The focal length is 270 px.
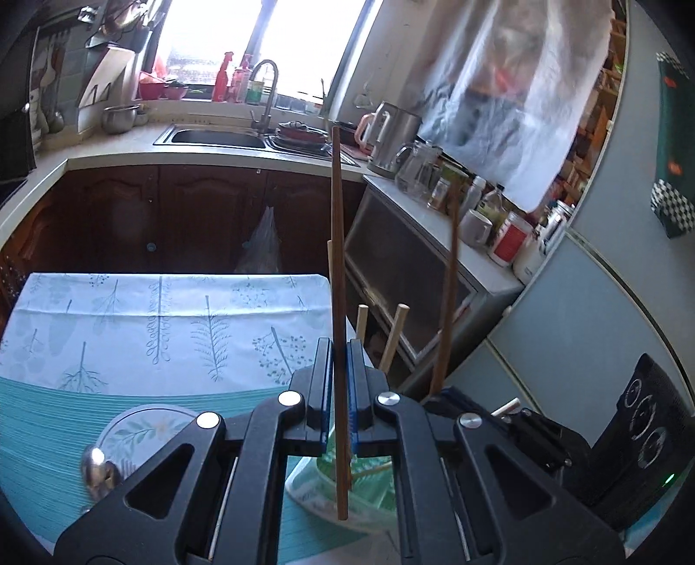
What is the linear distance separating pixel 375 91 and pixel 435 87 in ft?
1.145

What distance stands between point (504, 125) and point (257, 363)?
107.7cm

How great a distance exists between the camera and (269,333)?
0.393 meters

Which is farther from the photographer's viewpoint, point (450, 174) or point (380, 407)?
point (450, 174)

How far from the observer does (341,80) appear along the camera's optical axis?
3.906 feet

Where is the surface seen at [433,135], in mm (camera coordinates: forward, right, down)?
(1007, 408, -607)

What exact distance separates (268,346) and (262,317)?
58 millimetres

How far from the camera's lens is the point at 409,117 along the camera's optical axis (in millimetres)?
884

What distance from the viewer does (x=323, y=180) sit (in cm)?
89.7

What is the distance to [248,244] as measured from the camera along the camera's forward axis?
36.01 inches

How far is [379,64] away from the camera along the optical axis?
107.9 cm

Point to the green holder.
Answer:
(369, 487)

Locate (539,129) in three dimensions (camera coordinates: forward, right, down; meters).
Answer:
(0.626, 0.686, -0.497)

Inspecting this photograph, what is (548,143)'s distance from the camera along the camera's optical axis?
588 millimetres

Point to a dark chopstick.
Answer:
[338,278]

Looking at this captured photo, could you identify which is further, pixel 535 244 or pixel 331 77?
pixel 331 77

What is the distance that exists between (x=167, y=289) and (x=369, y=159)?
2.946 ft

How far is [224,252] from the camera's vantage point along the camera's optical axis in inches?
35.27

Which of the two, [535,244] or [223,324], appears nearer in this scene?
[223,324]
